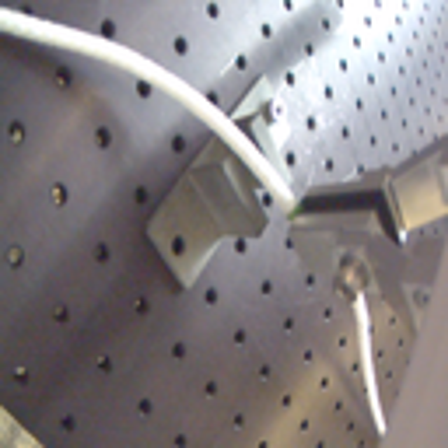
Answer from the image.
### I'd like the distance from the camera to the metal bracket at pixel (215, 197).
15.8 cm

